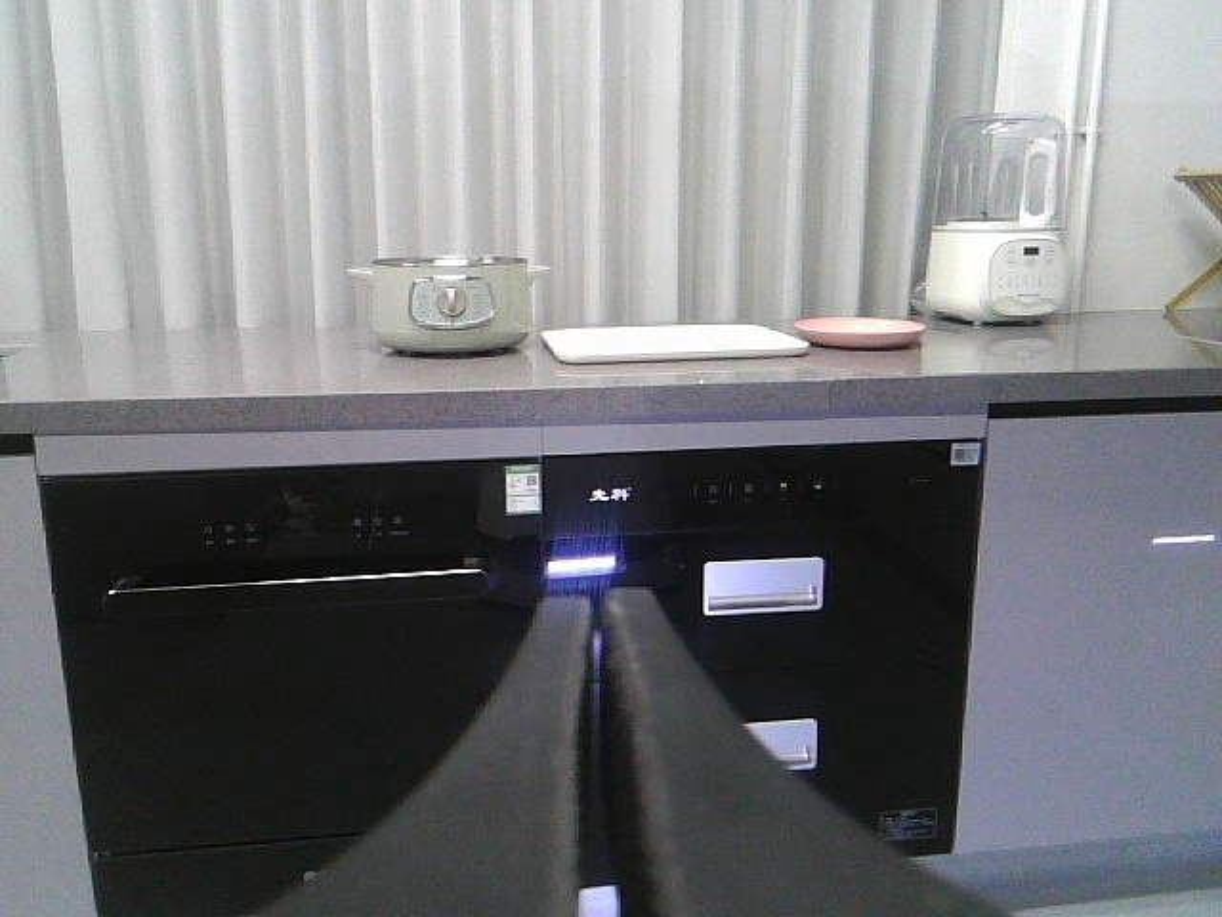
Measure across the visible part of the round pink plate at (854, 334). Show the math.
Physical size ≈ 18.1 cm
Edge pixels: (799, 334), (923, 334)
Size in the image = 923 - 799 = 124 px
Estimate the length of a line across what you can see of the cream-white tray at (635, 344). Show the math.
Physical size ≈ 39.2 cm
Edge pixels: (545, 347), (804, 340)
Size in the image = sqrt((804 - 545)^2 + (347 - 340)^2) = 259 px
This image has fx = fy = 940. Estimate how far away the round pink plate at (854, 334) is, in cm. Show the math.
Depth = focal length * physical size / size in the image = 940 * 18.1 / 124 = 137.2 cm
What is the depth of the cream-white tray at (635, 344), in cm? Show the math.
Depth = focal length * physical size / size in the image = 940 * 39.2 / 259 = 142.3 cm
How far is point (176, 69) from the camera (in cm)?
163.3
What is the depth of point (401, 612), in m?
1.19
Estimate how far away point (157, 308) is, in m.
1.73
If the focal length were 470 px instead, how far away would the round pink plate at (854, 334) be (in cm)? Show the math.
Depth = focal length * physical size / size in the image = 470 * 18.1 / 124 = 68.6 cm
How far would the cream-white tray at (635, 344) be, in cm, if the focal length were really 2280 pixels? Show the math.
Depth = focal length * physical size / size in the image = 2280 * 39.2 / 259 = 345.1 cm
